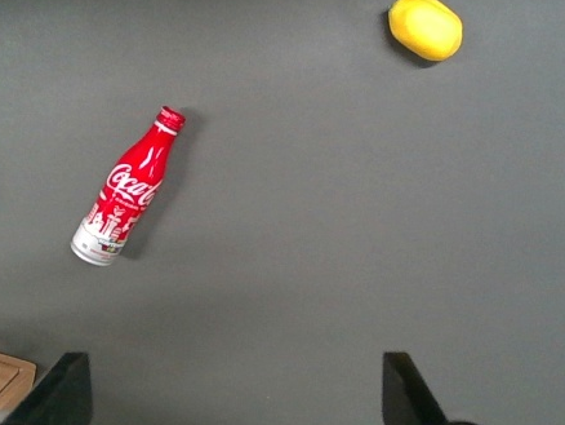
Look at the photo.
Q1. Find the red cola bottle. Give the pixel, then the depth in millimetres. Answer in JSON.
A1. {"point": [128, 187], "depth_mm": 524}

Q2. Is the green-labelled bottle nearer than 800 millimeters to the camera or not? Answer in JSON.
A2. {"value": null}

Q3. Point (52, 94) — depth in millimetres? Answer in JSON.
A3. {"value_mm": 543}

